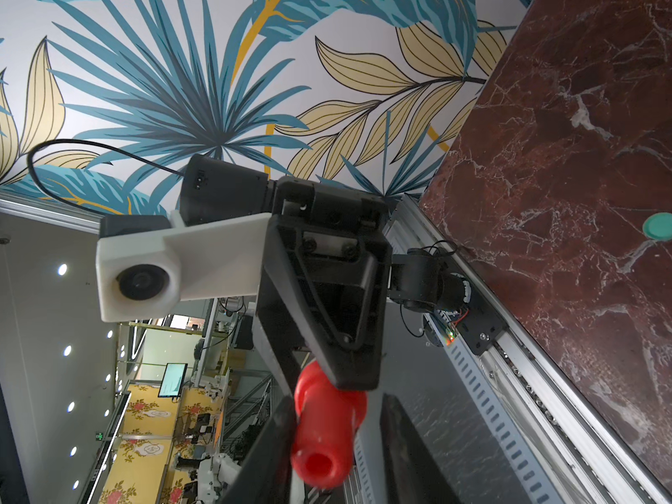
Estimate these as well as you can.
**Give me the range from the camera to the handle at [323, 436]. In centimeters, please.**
7.7 cm

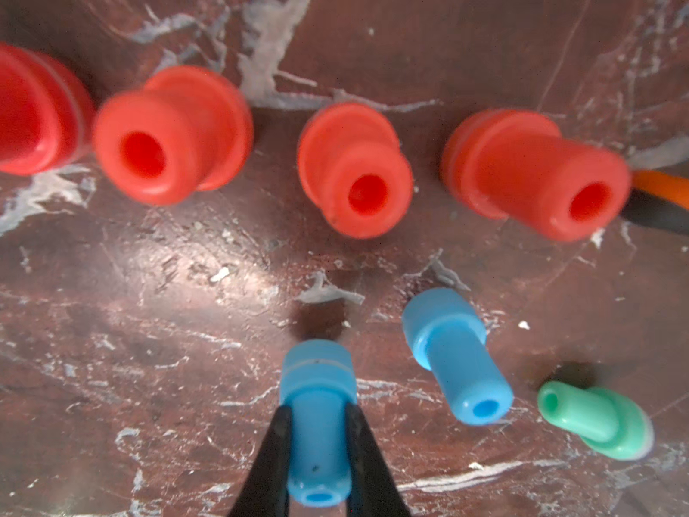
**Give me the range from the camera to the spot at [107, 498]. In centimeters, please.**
15.8 cm

